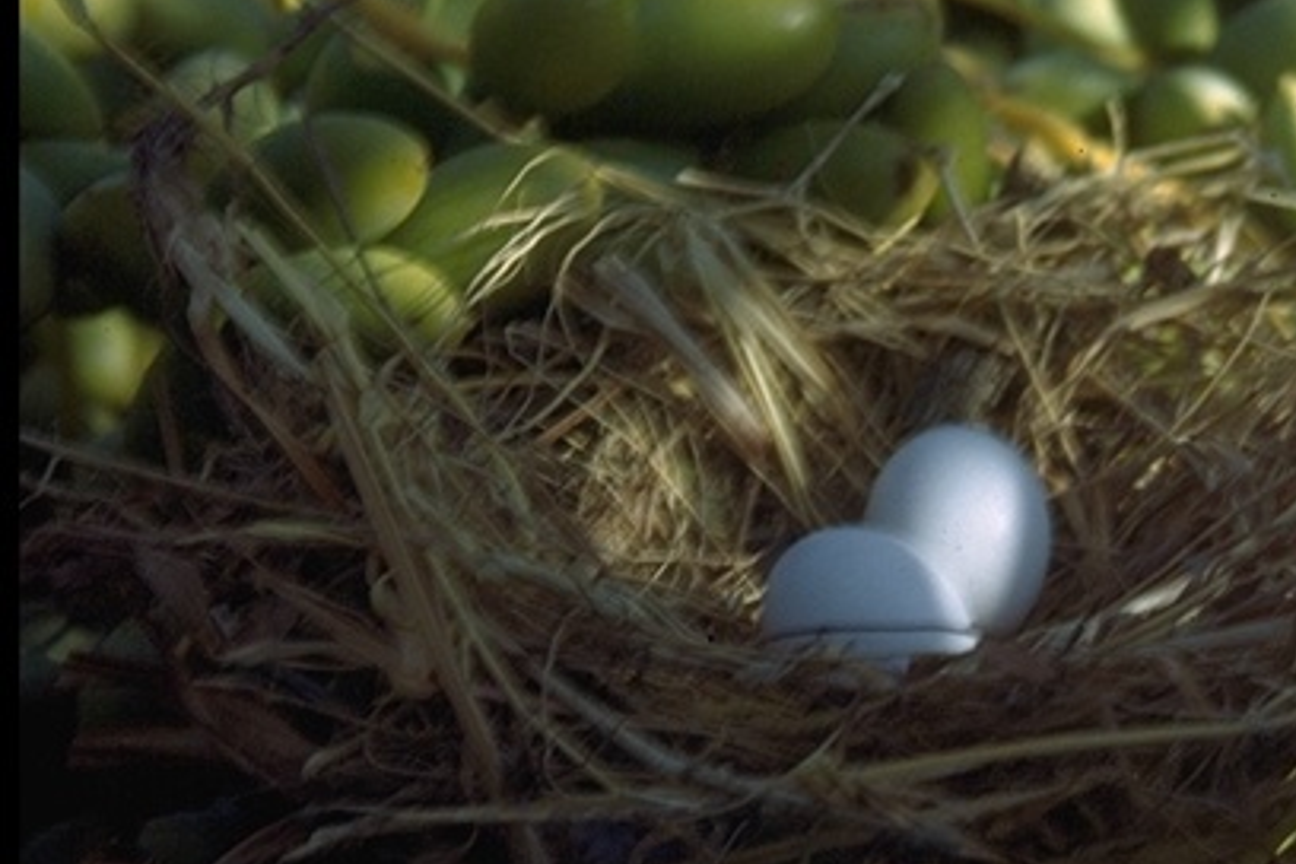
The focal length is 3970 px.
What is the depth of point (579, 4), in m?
0.523
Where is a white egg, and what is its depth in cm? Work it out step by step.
Location: (862, 598)
Endpoints: (770, 579), (970, 621)
Apparent span = sqrt((970 - 770)^2 + (621 - 579)^2) = 204 px
Physical span ≈ 2.5 cm
Depth = focal length * physical span / apparent span = 3970 * 2.5 / 204 = 48.7 cm
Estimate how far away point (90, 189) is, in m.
0.506
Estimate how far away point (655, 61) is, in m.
0.534
